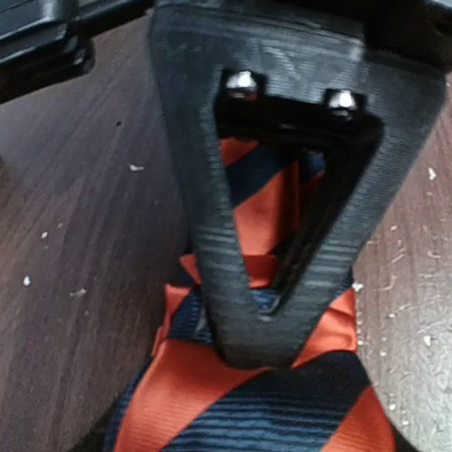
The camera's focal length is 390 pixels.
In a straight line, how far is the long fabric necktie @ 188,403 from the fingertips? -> 2.9 centimeters
